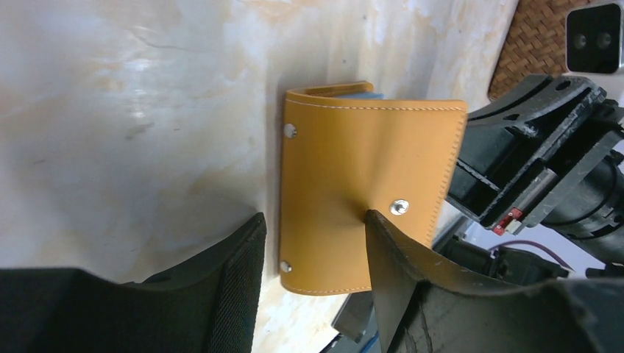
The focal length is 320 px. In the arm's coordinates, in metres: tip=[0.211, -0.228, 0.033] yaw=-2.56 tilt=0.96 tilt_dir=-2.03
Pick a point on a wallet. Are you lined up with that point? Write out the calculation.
Wallet: at (371, 148)
Spot straight below the gripper: (317, 217)
Error right in the image ≈ 0.014 m
Error up in the image ≈ 0.034 m
Image right, in the arm's axes = (cos(yaw), sin(yaw)) = (cos(-2.56), sin(-2.56)) = (-0.836, -0.549)
Image up, in the arm's axes = (-sin(yaw), cos(yaw)) = (0.549, -0.836)
Move = error right × image right + error up × image up = 0.014 × (-0.836, -0.549) + 0.034 × (0.549, -0.836) = (0.007, -0.036) m
Target = tip + move = (0.211, -0.228) + (0.007, -0.036) = (0.218, -0.264) m
Distance to move = √(0.007² + (-0.036)²) = 0.037 m
Lined up (within 0.02 m)? 0.037 ≥ 0.02, so no
